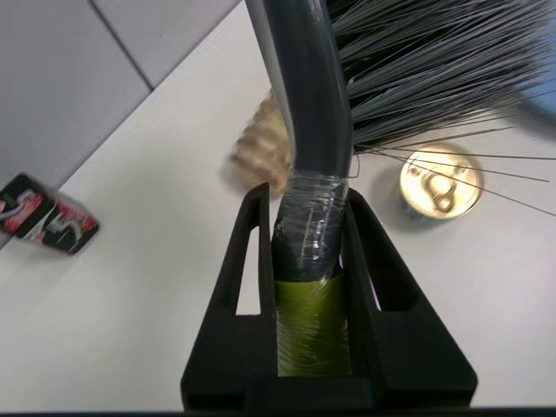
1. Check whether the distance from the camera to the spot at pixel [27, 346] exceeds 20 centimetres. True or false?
true
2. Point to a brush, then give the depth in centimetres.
[312, 231], 9.9 centimetres
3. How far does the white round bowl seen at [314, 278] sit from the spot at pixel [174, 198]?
can't see any white round bowl
